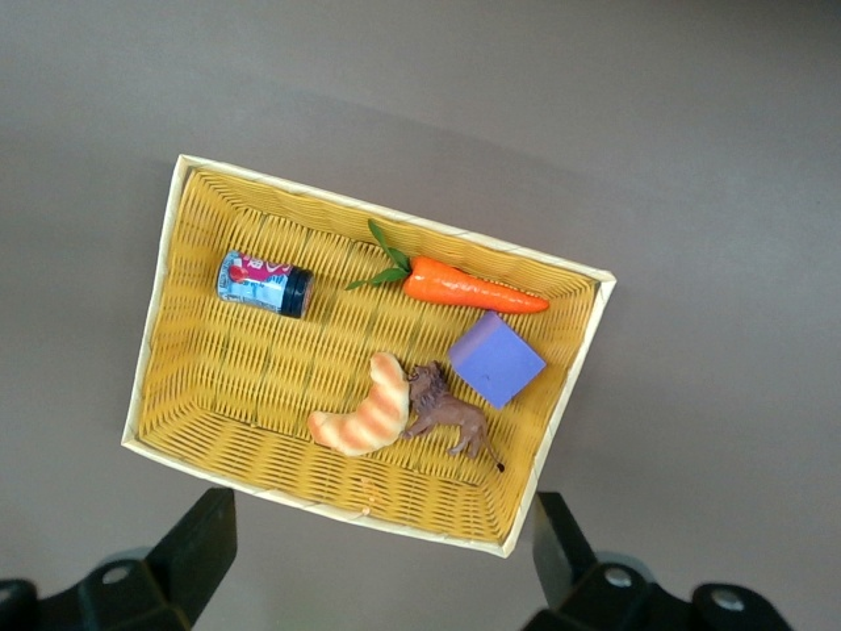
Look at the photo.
Question: To centre the brown basket located at (x=231, y=375), which direction would be counterproductive to pan, left or right?
[A] left
[B] right
Answer: B

Question: If the brown basket located at (x=231, y=375) swapped spots with whatever lies at the centre of the frame, would the brown basket located at (x=231, y=375) head left or right?
[A] right
[B] left
Answer: A

